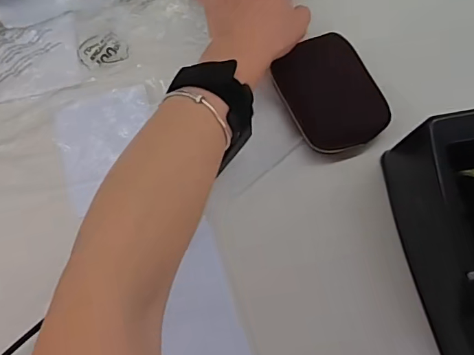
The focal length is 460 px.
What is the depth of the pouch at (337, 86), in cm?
43.0
